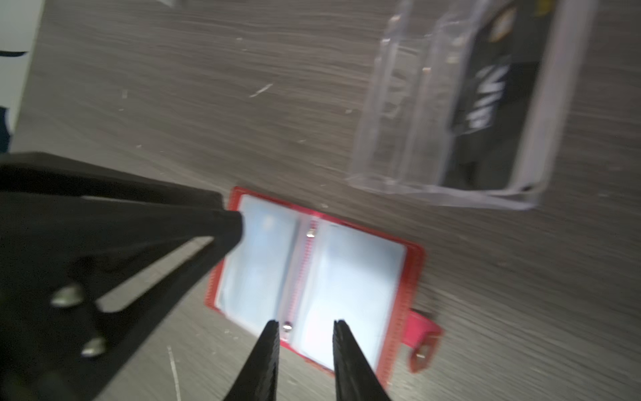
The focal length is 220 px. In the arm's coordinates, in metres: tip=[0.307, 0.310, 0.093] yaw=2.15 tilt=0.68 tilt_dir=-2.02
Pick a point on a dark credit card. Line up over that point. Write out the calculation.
Dark credit card: pixel (492, 104)
Spot straight below the gripper: (343, 288)
Error right in the picture ≈ 0.078 m
Error up in the picture ≈ 0.090 m
Picture right, in the arm's axes = (cos(yaw), sin(yaw)) = (cos(2.15), sin(2.15)) = (-0.547, 0.837)
Picture up, in the arm's axes = (-sin(yaw), cos(yaw)) = (-0.837, -0.547)
Move = error right × picture right + error up × picture up = 0.078 × (-0.547, 0.837) + 0.090 × (-0.837, -0.547) = (-0.118, 0.016) m
New position = tip + move = (0.307, 0.310) + (-0.118, 0.016) = (0.189, 0.326) m
Distance to move = √((-0.118)² + 0.016²) = 0.119 m
Already lined up (within 0.02 m)? 0.119 ≥ 0.02, so no
